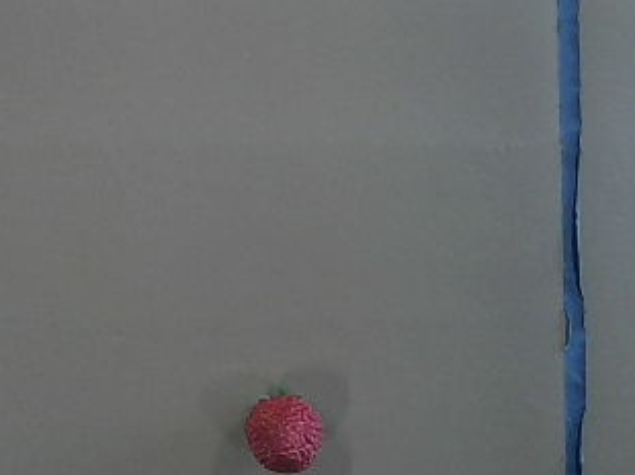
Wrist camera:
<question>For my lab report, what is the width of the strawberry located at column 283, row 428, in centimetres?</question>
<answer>Maybe 3.1 centimetres.</answer>
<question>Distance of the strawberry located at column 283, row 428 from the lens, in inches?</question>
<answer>Estimated at 14.4 inches.</answer>
